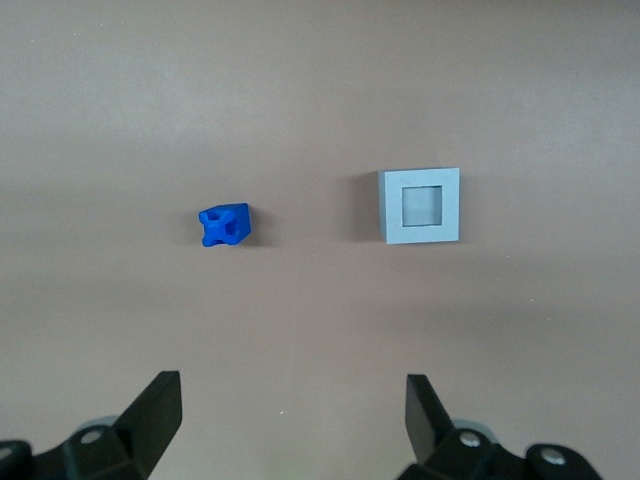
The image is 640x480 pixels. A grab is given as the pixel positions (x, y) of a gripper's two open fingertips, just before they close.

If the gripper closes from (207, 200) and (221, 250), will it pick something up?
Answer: Yes

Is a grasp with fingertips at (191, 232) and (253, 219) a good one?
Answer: Yes

